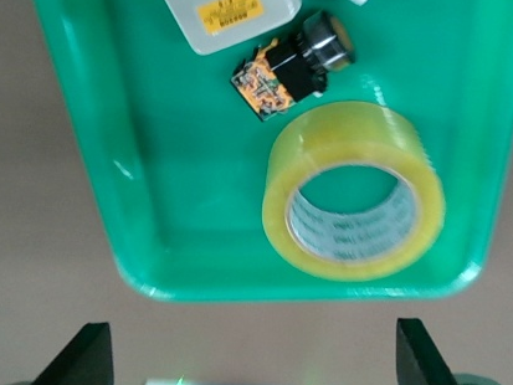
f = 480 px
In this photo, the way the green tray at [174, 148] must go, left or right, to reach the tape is right.
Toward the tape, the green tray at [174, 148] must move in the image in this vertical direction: down.
